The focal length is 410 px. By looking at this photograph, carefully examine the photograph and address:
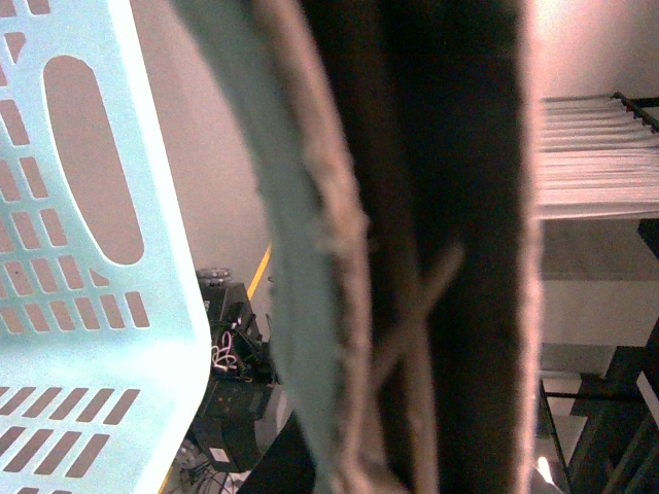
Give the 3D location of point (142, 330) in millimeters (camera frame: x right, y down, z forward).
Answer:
(-112, 47, 245)

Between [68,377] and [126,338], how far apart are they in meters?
0.04

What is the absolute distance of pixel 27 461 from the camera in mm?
208

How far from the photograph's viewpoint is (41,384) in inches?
9.35

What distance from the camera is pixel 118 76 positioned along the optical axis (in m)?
0.18

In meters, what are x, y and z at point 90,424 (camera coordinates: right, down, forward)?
(-0.128, 0.092, 0.217)

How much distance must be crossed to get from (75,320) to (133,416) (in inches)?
2.81

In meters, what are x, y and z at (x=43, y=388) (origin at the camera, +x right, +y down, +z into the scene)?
(-0.166, 0.079, 0.236)

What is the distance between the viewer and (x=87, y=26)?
179 mm

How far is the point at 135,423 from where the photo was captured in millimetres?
214

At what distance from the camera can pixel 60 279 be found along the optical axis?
23.5cm

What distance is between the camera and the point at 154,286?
22.7cm

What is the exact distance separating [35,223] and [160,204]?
0.256 ft

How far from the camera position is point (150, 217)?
20.8cm

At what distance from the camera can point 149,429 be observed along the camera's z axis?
20.9cm

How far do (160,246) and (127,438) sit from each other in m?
0.10

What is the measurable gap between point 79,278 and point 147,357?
0.06 metres

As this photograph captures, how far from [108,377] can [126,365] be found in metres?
0.01
